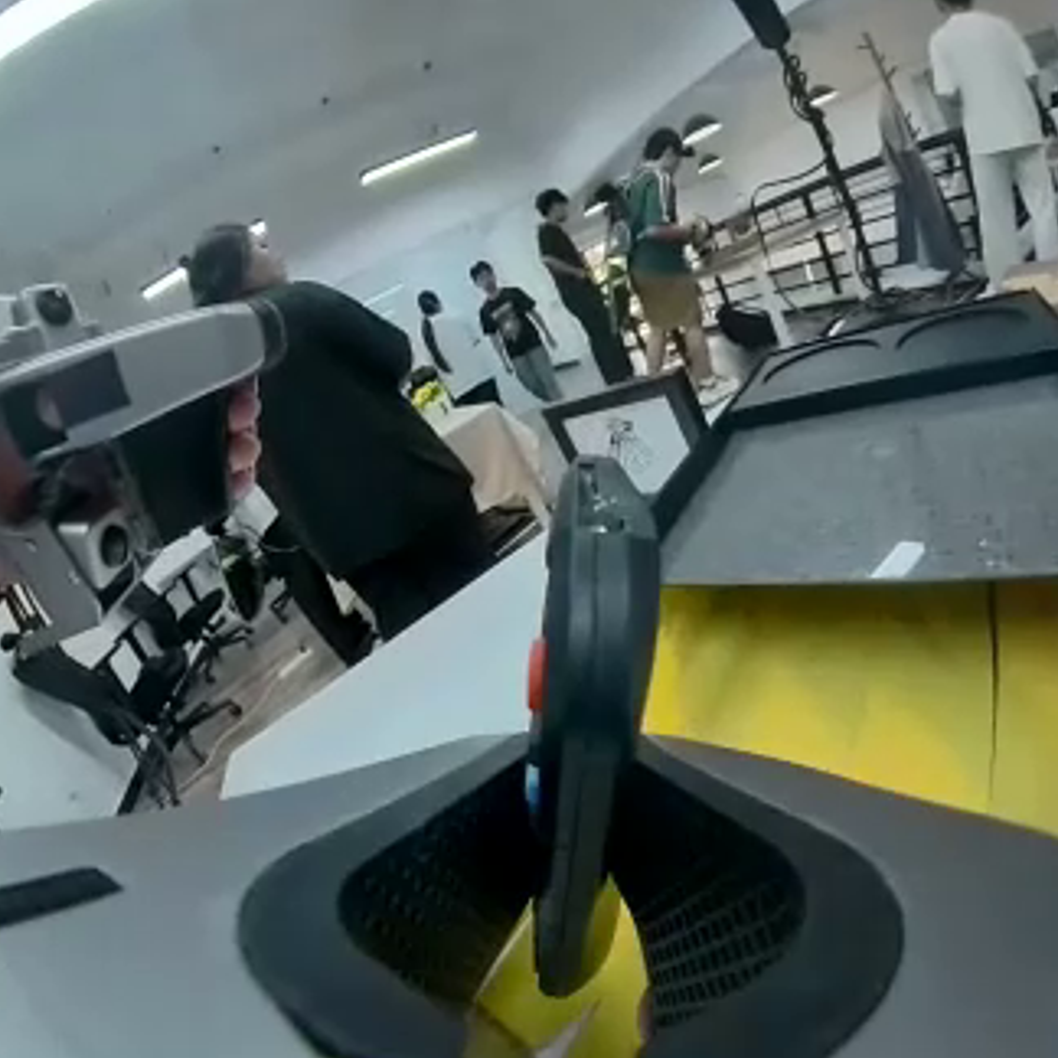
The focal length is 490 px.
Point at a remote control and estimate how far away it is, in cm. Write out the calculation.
Pixel: (589, 641)
Opposite edges: (534, 721), (638, 732)
Size in the image = sqrt((638 - 534)^2 + (732 - 721)^2) = 105 px
True size ≈ 1.6 cm
Distance = focal length * true size / size in the image = 490 * 1.6 / 105 = 7.5 cm
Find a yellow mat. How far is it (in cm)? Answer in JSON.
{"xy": [938, 697], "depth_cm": 15.1}
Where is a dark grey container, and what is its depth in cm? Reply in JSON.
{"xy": [922, 481], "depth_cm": 17.3}
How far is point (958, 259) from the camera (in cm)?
230.9
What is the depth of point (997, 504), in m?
0.140
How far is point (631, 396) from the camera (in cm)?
35.8
